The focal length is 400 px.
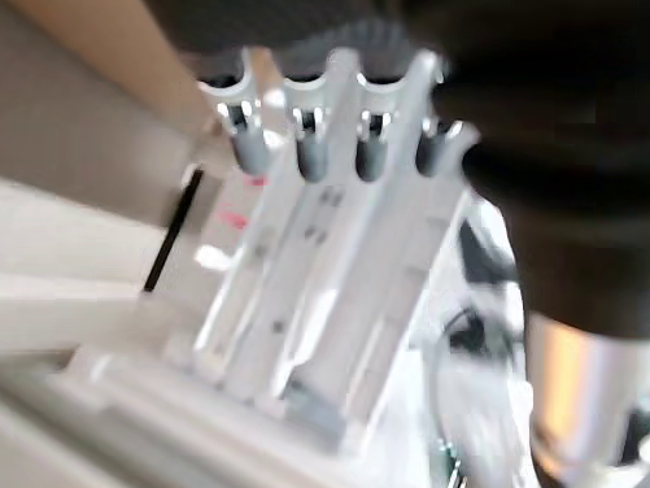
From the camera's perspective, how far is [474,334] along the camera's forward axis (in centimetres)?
28.2

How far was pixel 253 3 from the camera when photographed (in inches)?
2.99

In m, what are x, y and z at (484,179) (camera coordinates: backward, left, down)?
(-0.071, -0.028, -0.011)

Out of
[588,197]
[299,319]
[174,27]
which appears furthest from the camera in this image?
[299,319]

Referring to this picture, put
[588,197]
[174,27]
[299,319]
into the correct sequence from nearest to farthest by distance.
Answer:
[588,197], [174,27], [299,319]

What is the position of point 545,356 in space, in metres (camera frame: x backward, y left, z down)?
(-0.084, -0.048, 0.025)

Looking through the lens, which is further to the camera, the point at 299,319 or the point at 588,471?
the point at 299,319

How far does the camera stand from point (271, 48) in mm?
87

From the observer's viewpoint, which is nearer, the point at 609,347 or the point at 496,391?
the point at 609,347

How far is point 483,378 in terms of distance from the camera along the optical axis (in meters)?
0.27

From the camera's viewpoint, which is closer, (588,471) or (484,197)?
(484,197)

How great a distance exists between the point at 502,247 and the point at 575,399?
0.21m

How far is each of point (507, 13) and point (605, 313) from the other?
0.165 ft

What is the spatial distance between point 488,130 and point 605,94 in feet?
0.06

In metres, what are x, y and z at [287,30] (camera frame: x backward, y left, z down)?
(-0.079, 0.006, -0.038)

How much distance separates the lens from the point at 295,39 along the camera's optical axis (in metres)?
0.08

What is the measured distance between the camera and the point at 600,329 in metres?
0.07

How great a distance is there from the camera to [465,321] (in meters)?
0.29

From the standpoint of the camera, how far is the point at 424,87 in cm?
27.1

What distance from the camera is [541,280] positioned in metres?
0.07

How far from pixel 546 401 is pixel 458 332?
0.671ft

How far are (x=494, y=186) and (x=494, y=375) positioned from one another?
24.4 cm
